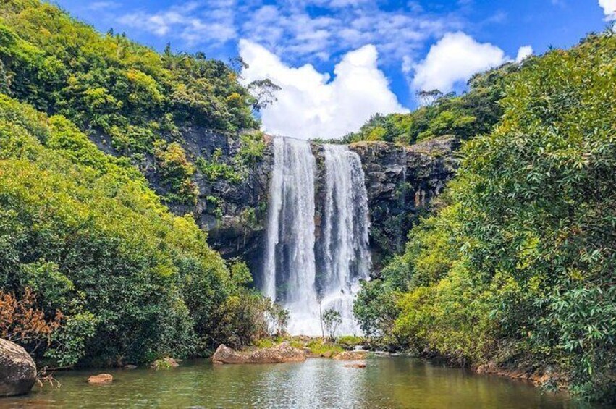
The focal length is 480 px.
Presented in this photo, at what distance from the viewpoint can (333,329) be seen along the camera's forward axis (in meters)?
47.5

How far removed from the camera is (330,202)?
5238cm

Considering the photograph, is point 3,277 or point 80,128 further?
point 80,128

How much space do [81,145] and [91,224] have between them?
20.8 meters

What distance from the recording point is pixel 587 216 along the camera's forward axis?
352 inches

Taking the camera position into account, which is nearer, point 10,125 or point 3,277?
point 3,277

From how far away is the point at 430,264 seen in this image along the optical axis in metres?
32.0

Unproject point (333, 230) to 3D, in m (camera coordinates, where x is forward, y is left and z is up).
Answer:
(52.47, -2.74, -2.82)

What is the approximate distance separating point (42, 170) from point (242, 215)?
981 inches

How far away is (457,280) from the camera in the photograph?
72.3 feet

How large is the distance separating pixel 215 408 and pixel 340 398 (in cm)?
420

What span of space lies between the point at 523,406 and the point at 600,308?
20.9ft

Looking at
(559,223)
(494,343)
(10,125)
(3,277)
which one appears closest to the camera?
(559,223)

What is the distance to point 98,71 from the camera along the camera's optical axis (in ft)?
149

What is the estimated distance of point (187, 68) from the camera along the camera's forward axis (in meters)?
56.2

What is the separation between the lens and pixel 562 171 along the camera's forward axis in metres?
8.84

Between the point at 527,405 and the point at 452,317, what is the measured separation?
8.75m

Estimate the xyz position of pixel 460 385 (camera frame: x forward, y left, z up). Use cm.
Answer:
(1784, -559, -666)

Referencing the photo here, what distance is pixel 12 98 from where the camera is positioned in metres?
38.2

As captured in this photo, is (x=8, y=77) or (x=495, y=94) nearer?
(x=8, y=77)

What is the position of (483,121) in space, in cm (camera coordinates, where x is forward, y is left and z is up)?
(5609, -2027, 963)

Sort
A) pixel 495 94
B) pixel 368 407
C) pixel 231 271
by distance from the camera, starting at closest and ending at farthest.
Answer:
1. pixel 368 407
2. pixel 231 271
3. pixel 495 94

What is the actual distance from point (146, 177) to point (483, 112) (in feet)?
123
